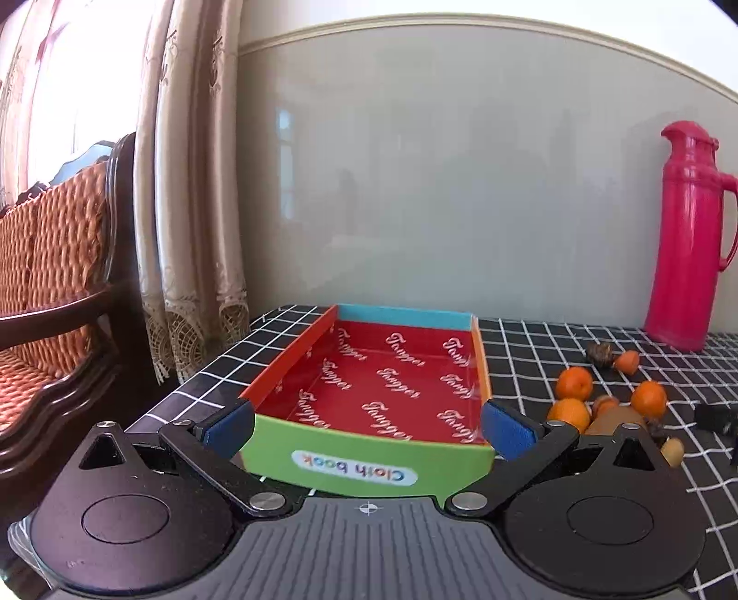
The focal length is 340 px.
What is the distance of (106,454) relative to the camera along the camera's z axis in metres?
0.070

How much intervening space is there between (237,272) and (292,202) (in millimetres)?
167

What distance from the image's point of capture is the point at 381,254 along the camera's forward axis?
23.92 inches

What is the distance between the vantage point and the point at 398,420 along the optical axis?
293mm

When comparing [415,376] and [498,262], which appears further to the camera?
[498,262]

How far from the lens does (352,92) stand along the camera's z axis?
0.525 meters

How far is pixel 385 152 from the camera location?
1.804ft

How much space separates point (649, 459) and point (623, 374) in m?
0.388

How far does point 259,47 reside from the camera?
1.704 feet

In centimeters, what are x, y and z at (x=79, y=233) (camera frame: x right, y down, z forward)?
(-65.7, -19.4, 55.5)

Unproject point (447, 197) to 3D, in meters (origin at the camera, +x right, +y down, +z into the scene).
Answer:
(0.131, -0.206, 0.550)

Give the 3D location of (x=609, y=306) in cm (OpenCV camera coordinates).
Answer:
(44.5, -2.3, 52.9)

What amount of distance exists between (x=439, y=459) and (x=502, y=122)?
0.546m

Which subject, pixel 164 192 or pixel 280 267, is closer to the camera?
pixel 164 192

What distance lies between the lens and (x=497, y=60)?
0.446 meters

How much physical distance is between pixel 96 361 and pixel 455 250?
0.745 metres

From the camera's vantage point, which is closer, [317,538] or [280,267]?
[317,538]

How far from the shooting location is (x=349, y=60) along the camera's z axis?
0.504m

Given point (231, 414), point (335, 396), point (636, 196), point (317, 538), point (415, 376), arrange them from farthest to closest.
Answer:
point (636, 196) > point (415, 376) > point (335, 396) > point (231, 414) > point (317, 538)

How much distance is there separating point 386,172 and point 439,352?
33.4 cm

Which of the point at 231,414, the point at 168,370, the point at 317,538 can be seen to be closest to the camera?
the point at 317,538

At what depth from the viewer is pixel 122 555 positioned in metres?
0.036

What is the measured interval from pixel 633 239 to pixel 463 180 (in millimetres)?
341
